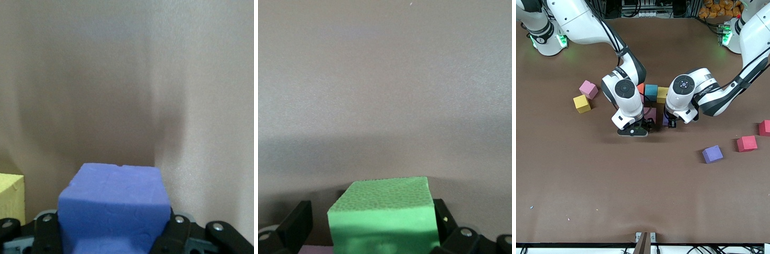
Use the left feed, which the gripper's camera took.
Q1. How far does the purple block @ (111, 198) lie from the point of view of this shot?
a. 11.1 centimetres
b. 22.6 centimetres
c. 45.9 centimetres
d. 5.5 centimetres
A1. a.

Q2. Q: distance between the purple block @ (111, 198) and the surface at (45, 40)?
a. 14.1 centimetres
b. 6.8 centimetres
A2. a.

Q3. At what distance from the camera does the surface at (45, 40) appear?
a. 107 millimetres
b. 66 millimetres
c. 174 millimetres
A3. c.

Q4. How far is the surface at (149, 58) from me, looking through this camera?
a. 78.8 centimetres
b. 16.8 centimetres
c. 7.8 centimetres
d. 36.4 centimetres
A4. b.

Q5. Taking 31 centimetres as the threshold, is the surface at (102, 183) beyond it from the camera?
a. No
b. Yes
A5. a.

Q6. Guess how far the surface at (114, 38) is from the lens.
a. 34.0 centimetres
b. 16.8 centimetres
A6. b.

